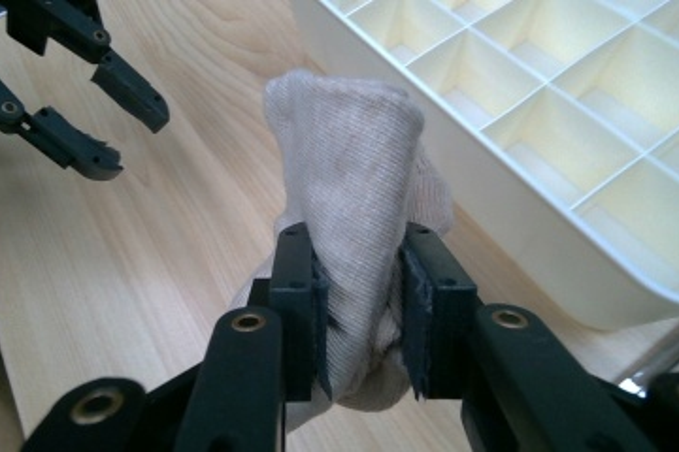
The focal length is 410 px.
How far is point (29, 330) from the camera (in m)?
0.249
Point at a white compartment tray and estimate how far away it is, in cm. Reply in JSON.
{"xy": [561, 87], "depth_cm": 22.5}
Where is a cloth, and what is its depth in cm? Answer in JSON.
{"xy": [364, 183], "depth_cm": 8.0}
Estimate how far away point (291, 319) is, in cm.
7.1
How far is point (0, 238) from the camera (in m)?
0.282
